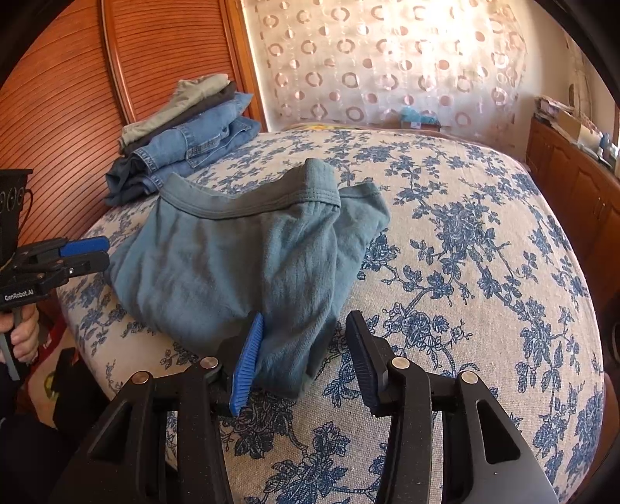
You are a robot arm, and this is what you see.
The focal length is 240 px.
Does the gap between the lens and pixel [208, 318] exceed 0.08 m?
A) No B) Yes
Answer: B
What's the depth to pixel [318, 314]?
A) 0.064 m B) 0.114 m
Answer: B
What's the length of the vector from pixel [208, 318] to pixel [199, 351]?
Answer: 0.020 m
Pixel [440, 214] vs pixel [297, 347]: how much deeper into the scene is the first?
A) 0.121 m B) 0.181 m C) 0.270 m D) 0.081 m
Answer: D
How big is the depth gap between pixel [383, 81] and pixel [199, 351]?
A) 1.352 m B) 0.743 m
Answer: A
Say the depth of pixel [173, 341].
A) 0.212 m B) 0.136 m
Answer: B
